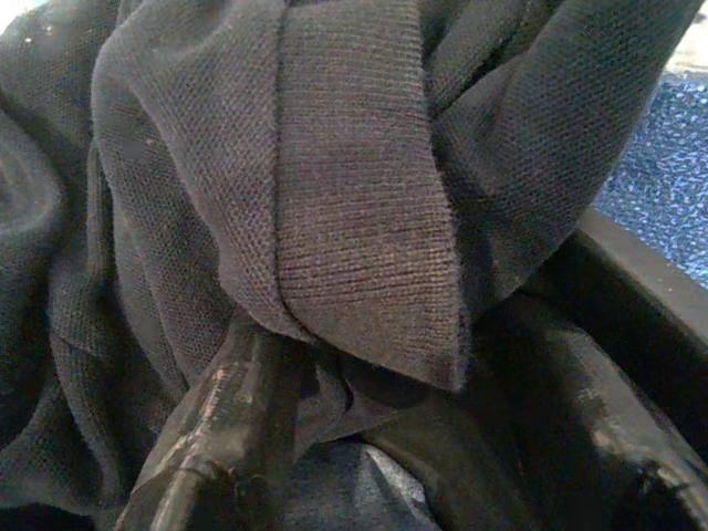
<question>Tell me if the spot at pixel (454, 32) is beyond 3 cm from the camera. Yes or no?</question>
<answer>Yes</answer>
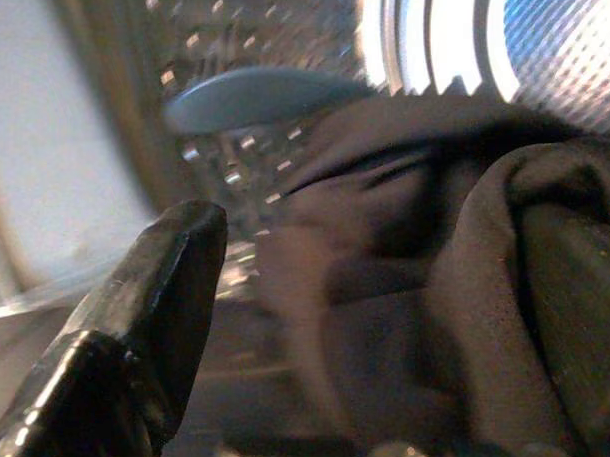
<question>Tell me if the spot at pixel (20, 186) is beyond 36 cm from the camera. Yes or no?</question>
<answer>No</answer>
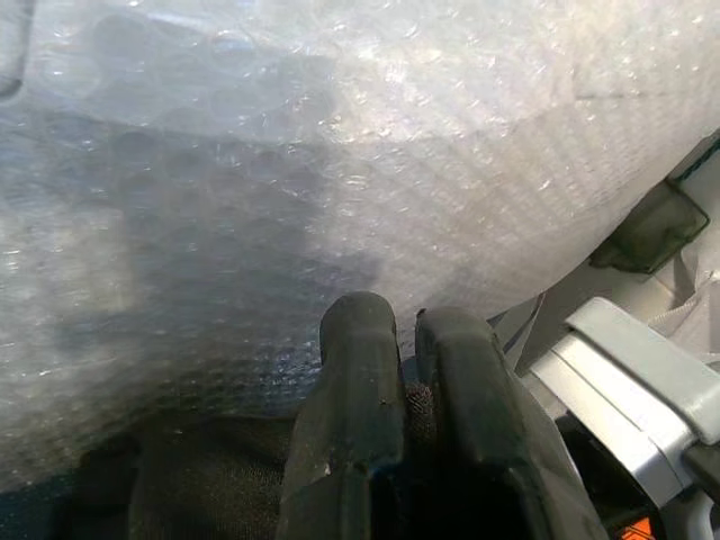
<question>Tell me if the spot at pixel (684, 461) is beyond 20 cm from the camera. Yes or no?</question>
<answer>No</answer>
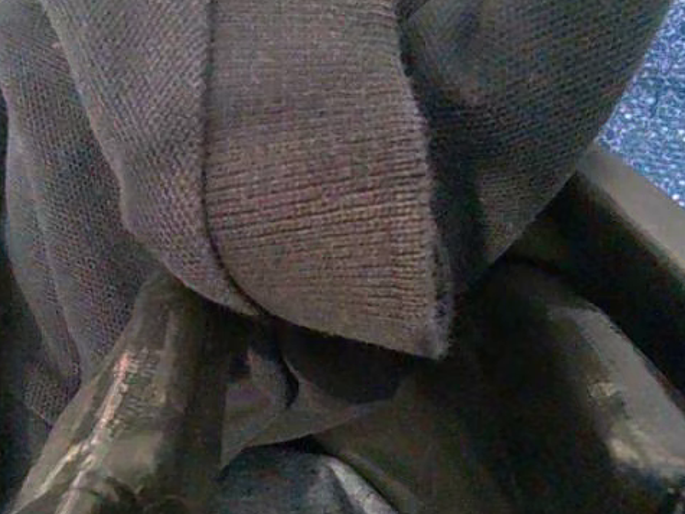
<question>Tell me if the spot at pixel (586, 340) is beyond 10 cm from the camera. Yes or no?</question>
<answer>No</answer>
